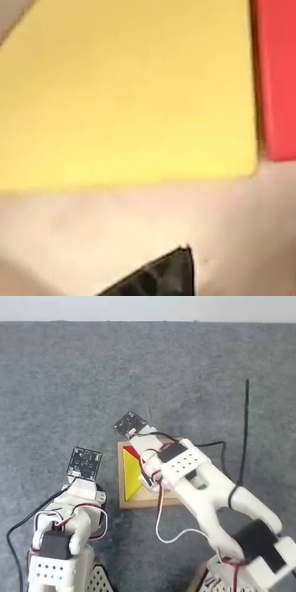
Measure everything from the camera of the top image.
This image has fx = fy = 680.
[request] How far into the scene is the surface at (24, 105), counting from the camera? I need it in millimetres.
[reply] Roughly 128 mm from the viewpoint.
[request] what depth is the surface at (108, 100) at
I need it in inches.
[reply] 5.0 in or so.
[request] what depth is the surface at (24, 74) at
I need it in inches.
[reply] 5.0 in or so.
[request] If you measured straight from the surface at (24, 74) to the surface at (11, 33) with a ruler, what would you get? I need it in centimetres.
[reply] I get 0.7 cm.
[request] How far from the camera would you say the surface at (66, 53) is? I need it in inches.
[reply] Maybe 4.9 in.
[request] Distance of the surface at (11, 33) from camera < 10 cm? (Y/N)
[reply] N
